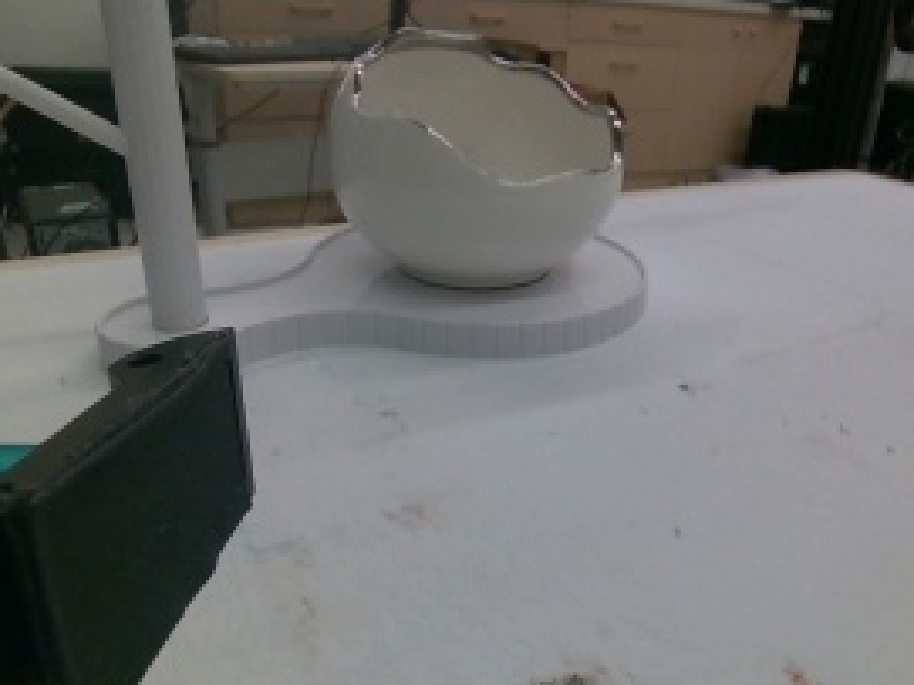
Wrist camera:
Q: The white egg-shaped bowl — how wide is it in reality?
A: 12.6 centimetres
